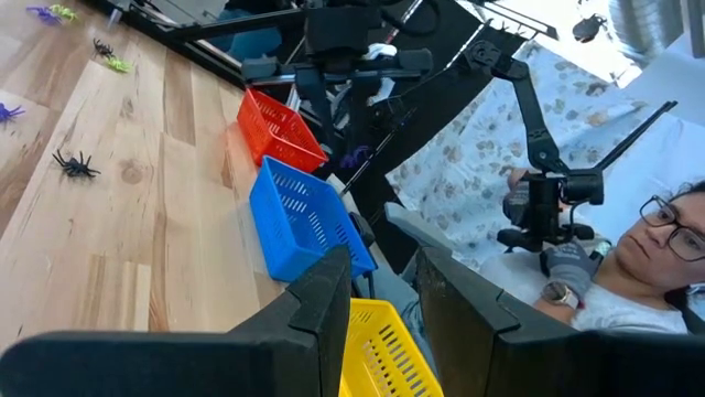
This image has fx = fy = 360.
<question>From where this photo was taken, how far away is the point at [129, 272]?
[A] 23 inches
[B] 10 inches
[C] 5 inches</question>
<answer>B</answer>
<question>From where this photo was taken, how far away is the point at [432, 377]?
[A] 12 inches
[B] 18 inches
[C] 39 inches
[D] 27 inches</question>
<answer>A</answer>
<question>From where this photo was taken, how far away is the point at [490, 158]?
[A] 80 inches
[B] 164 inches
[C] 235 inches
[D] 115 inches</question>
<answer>A</answer>
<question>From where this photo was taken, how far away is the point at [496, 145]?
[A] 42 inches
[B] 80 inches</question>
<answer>B</answer>
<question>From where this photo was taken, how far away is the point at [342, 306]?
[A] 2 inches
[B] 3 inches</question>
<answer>B</answer>
